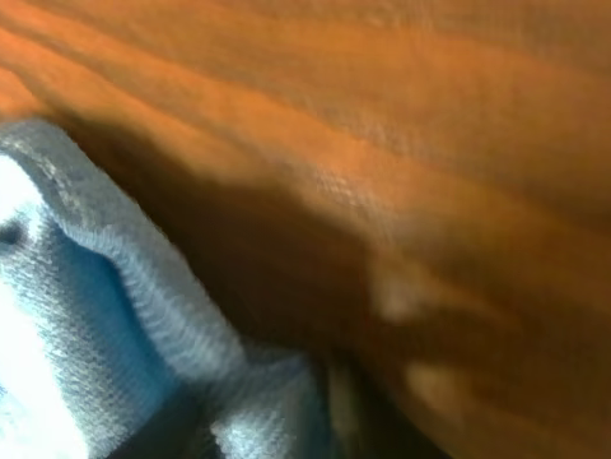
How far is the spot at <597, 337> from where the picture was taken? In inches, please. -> ~3.1in
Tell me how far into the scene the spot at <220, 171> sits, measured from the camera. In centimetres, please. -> ~10.7cm
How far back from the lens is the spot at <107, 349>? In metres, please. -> ~0.096m
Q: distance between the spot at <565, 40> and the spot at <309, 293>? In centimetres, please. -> ~7.1cm
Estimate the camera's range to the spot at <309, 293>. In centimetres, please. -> ~10.0cm
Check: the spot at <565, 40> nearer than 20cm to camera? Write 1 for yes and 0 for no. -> 1
